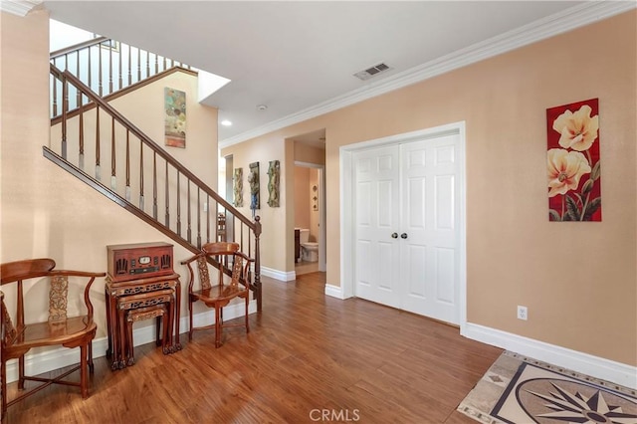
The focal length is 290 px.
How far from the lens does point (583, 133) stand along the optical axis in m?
2.25

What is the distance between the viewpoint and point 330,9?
2219mm

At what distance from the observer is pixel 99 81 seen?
11.4ft

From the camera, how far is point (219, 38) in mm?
2578

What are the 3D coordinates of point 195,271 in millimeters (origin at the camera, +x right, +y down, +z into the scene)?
(-1351, 651, 3141)

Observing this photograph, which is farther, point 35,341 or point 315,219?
point 315,219

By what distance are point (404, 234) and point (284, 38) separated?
2.51 meters

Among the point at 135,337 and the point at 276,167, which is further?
the point at 276,167

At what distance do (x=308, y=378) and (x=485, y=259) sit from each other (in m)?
1.98

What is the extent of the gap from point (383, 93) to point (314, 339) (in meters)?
2.98

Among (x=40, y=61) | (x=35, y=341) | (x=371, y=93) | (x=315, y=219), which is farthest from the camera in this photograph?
(x=315, y=219)

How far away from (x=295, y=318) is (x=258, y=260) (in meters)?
0.86

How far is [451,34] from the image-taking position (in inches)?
100

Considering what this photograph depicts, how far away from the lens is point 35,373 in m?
2.22

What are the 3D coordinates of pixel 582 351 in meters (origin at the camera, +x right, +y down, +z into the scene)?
(2.09, 1.11, 2.26)

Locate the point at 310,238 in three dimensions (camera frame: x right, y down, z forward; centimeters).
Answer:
(-22, 69, 746)

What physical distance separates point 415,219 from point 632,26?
2286 mm

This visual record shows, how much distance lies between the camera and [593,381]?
2133 mm

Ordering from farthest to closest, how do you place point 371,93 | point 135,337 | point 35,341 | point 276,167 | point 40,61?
point 276,167 > point 371,93 > point 135,337 > point 40,61 > point 35,341

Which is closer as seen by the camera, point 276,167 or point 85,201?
point 85,201

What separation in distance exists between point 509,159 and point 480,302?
1388 millimetres

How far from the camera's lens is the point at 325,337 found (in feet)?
9.46

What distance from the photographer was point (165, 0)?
83.0 inches
